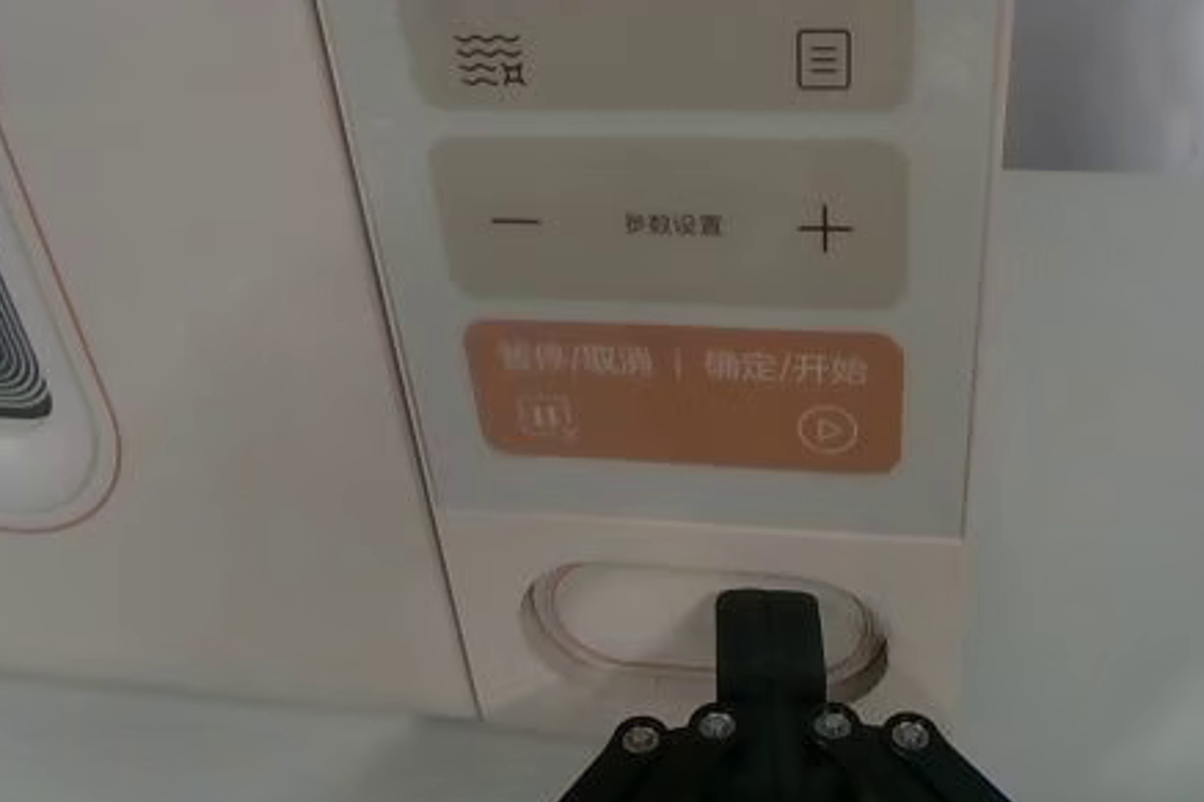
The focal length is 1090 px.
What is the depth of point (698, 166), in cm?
13.0
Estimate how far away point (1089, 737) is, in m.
0.198
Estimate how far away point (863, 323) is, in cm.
13.8
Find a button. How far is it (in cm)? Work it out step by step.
Position in the image: (563, 221)
Edge pixels: (441, 218), (903, 225)
Span in the image = √((903 − 441)² + (225 − 218)²) = 462 px
Physical span ≈ 5.8 cm
Distance from the camera = focal length × physical span ÷ span in the image = 1090 × 5.8 ÷ 462 = 13.7 cm
